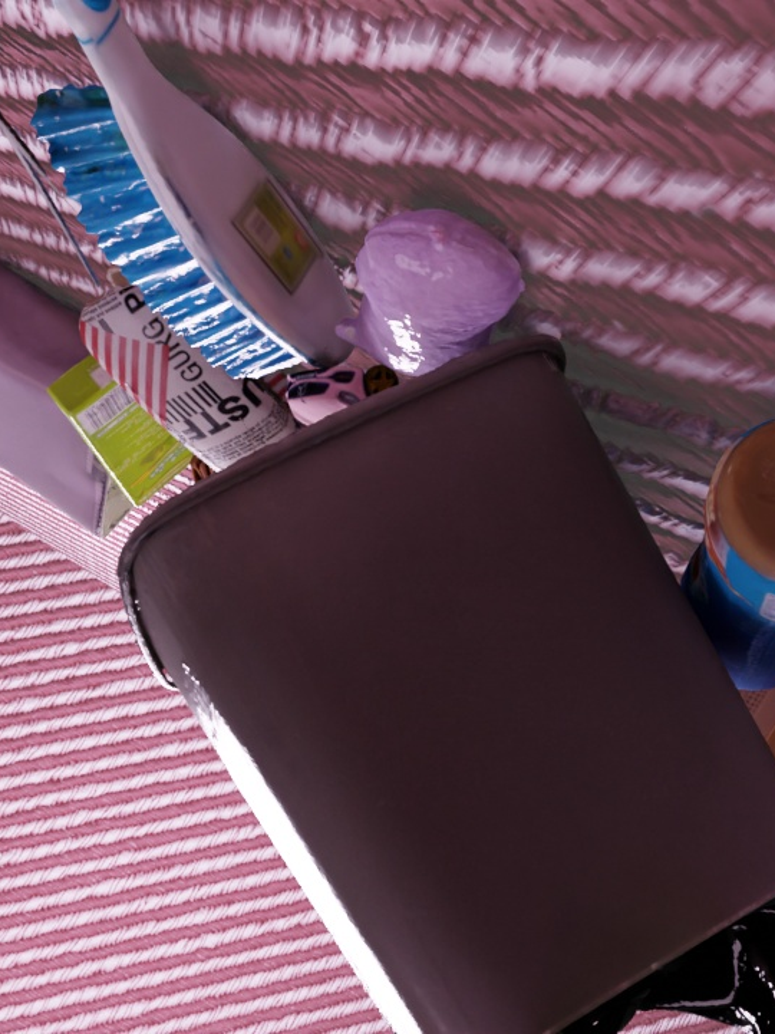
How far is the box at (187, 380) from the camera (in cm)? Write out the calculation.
Edge pixels: (85, 307), (263, 447)
Real span ~ 12.8 cm
Apparent span = sqrt((263 - 85)**2 + (447 - 307)**2) = 226 px
Focal length ~ 1320 px
Distance from the camera = focal length * real span / apparent span = 1320 * 12.8 / 226 = 74.8 cm
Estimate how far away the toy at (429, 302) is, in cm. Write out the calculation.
Edge pixels: (473, 222), (380, 363)
Real span ~ 6.4 cm
Apparent span = sqrt((473 - 380)**2 + (363 - 222)**2) = 169 px
Distance from the camera = focal length * real span / apparent span = 1320 * 6.4 / 169 = 50.0 cm
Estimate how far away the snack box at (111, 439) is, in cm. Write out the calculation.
Edge pixels: (68, 369), (167, 483)
Real span ~ 9.5 cm
Apparent span = sqrt((167 - 68)**2 + (483 - 369)**2) = 151 px
Distance from the camera = focal length * real span / apparent span = 1320 * 9.5 / 151 = 83.0 cm
